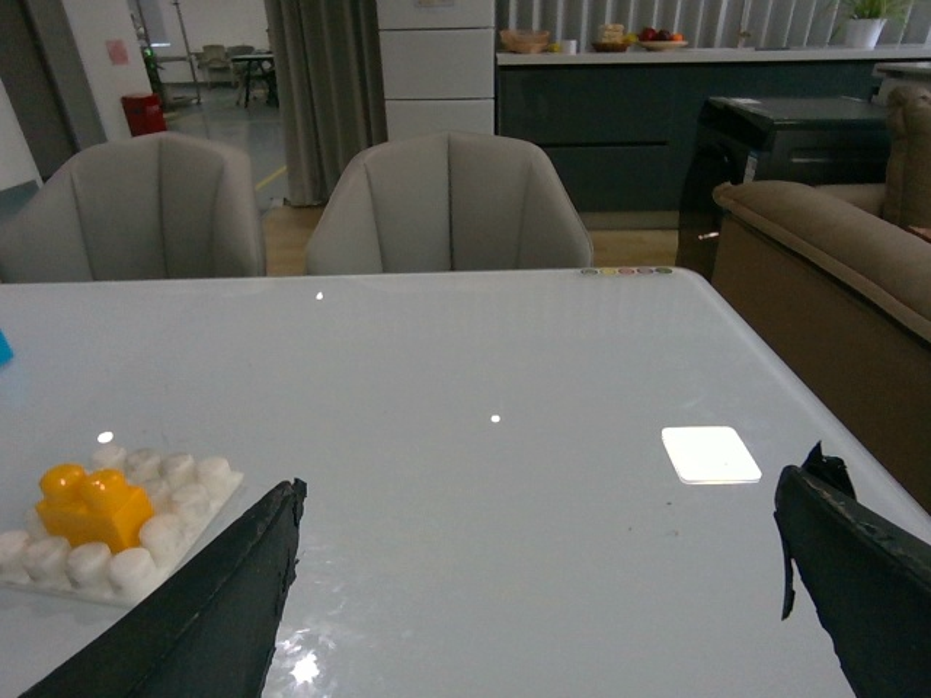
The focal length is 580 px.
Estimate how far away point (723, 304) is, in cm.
78.0
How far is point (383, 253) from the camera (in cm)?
101.2
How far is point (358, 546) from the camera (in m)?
0.42
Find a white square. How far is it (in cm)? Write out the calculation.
Position in the image: (706, 454)
Opposite edges: (668, 455), (749, 455)
Apparent span = 749 − 668 = 81 px
True span ≈ 7.3 cm
Distance from the camera = focal length × true span / apparent span = 580 × 7.3 / 81 = 52.3 cm
